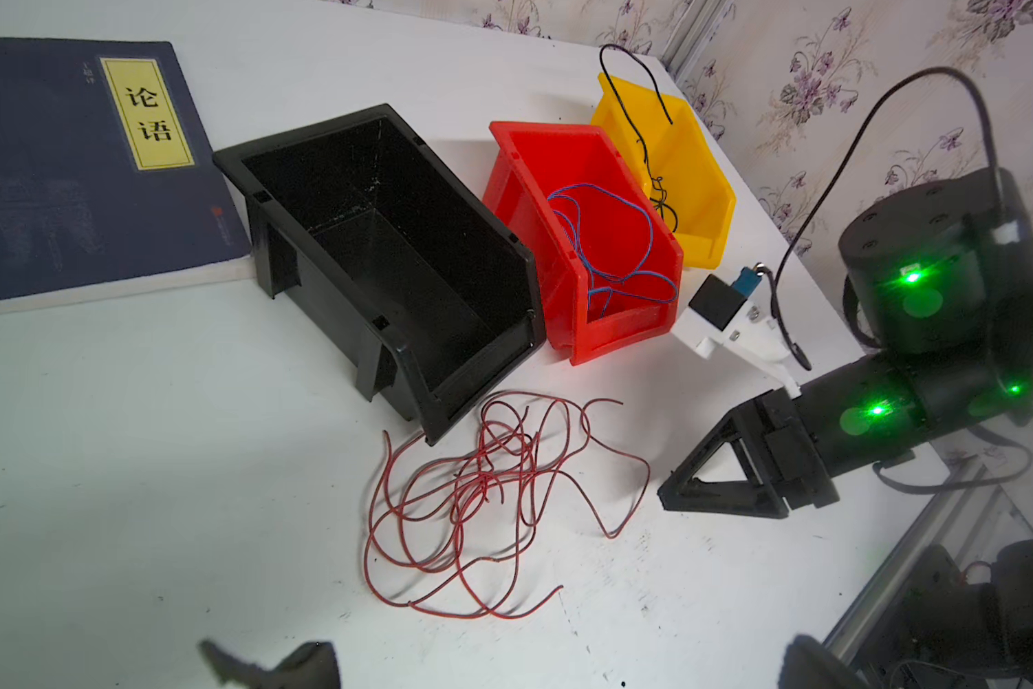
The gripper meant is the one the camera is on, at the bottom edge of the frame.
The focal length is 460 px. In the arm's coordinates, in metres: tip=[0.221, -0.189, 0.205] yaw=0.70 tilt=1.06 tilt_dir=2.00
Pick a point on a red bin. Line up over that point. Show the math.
Red bin: at (548, 157)
Spot straight below the gripper: (405, 677)
Error right in the picture ≈ 0.052 m
Error up in the picture ≈ 0.368 m
Picture right, in the arm's axes = (cos(yaw), sin(yaw)) = (cos(0.70), sin(0.70)) = (0.765, 0.644)
Picture up, in the arm's axes = (-sin(yaw), cos(yaw)) = (-0.644, 0.765)
Move = error right * picture right + error up * picture up = 0.052 * (0.765, 0.644) + 0.368 * (-0.644, 0.765) = (-0.197, 0.315) m
Target = tip + move = (0.221, -0.189) + (-0.197, 0.315) = (0.024, 0.126) m
Distance to move = sqrt((-0.197)^2 + 0.315^2) = 0.372 m
Lined up already (within 0.02 m)? 0.372 >= 0.02, so no
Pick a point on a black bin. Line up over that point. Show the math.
Black bin: at (383, 246)
Spot straight below the gripper: (405, 677)
Error right in the picture ≈ -0.061 m
Error up in the picture ≈ 0.269 m
Picture right, in the arm's axes = (cos(yaw), sin(yaw)) = (cos(0.70), sin(0.70)) = (0.765, 0.644)
Picture up, in the arm's axes = (-sin(yaw), cos(yaw)) = (-0.644, 0.765)
Move = error right * picture right + error up * picture up = -0.061 * (0.765, 0.644) + 0.269 * (-0.644, 0.765) = (-0.220, 0.167) m
Target = tip + move = (0.221, -0.189) + (-0.220, 0.167) = (0.001, -0.022) m
Distance to move = sqrt((-0.220)^2 + 0.167^2) = 0.276 m
Lined up already (within 0.02 m)? 0.276 >= 0.02, so no
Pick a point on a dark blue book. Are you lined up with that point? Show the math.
Dark blue book: at (84, 201)
Spot straight below the gripper: (405, 677)
Error right in the picture ≈ -0.222 m
Error up in the picture ≈ 0.227 m
Picture right, in the arm's axes = (cos(yaw), sin(yaw)) = (cos(0.70), sin(0.70)) = (0.765, 0.644)
Picture up, in the arm's axes = (-sin(yaw), cos(yaw)) = (-0.644, 0.765)
Move = error right * picture right + error up * picture up = -0.222 * (0.765, 0.644) + 0.227 * (-0.644, 0.765) = (-0.316, 0.031) m
Target = tip + move = (0.221, -0.189) + (-0.316, 0.031) = (-0.095, -0.158) m
Distance to move = sqrt((-0.316)^2 + 0.031^2) = 0.318 m
Lined up (within 0.02 m)? 0.318 >= 0.02, so no
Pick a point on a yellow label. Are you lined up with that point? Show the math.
Yellow label: at (149, 118)
Spot straight below the gripper: (405, 677)
Error right in the picture ≈ -0.218 m
Error up in the picture ≈ 0.304 m
Picture right, in the arm's axes = (cos(yaw), sin(yaw)) = (cos(0.70), sin(0.70)) = (0.765, 0.644)
Picture up, in the arm's axes = (-sin(yaw), cos(yaw)) = (-0.644, 0.765)
Move = error right * picture right + error up * picture up = -0.218 * (0.765, 0.644) + 0.304 * (-0.644, 0.765) = (-0.363, 0.092) m
Target = tip + move = (0.221, -0.189) + (-0.363, 0.092) = (-0.142, -0.097) m
Distance to move = sqrt((-0.363)^2 + 0.092^2) = 0.374 m
Lined up (within 0.02 m)? 0.374 >= 0.02, so no
